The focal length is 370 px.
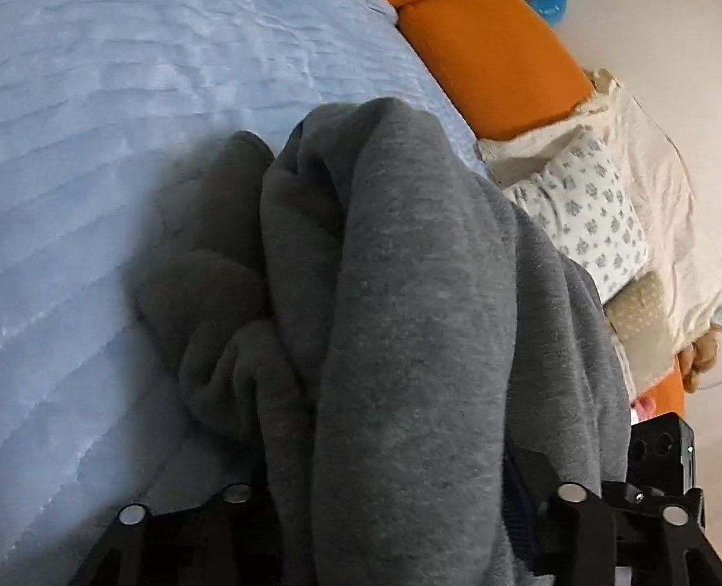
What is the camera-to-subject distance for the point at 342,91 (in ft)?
0.891

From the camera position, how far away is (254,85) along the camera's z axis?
0.179 m

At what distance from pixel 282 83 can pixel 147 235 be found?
0.151 meters

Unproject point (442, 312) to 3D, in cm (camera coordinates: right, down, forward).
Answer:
(1.6, 0.4, 7.3)

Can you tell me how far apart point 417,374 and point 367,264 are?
0.97 inches

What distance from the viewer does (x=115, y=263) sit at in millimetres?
92

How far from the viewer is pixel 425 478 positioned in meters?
0.059

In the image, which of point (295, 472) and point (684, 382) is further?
point (684, 382)

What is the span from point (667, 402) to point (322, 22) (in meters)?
1.586

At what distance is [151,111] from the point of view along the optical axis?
0.385 ft

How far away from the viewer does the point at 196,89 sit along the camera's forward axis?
0.463 ft

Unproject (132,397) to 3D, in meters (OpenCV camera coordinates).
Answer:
(-0.062, 0.026, 0.082)

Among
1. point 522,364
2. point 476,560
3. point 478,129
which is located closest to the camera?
point 476,560

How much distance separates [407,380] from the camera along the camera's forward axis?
0.216 ft

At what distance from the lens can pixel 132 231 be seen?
9.9 centimetres

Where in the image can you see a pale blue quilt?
(94, 127)

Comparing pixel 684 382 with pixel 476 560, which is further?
pixel 684 382

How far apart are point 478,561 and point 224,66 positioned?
0.227 meters
